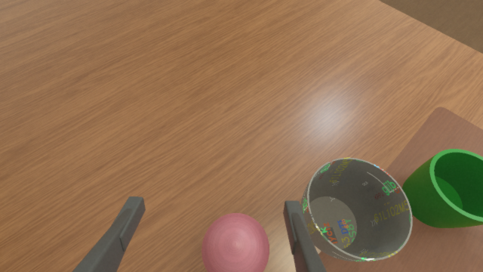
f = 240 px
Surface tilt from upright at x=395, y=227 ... 3°
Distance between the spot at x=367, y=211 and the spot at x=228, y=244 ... 0.161 meters
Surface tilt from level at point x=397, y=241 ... 89°
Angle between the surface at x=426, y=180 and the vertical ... 1°
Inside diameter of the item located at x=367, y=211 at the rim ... 0.086 meters
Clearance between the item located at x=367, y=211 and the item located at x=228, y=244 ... 0.038 meters
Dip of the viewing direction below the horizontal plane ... 60°
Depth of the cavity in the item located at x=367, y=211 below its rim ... 0.080 meters
